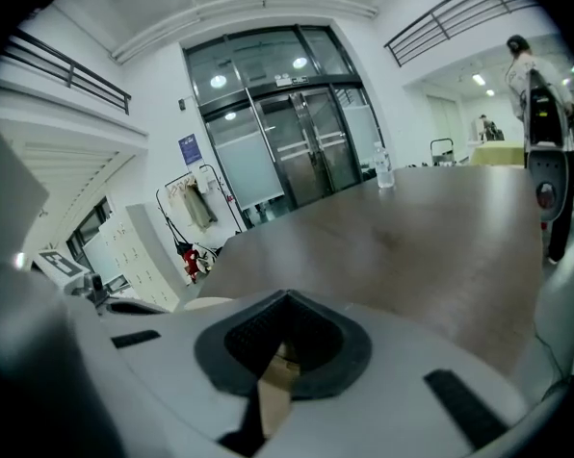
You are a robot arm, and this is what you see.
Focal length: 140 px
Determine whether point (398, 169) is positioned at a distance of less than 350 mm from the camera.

No

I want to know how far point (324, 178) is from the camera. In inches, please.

108.3 in

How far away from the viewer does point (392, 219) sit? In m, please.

0.310 m

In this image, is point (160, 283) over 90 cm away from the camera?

Yes

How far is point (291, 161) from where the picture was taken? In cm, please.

256.3 cm

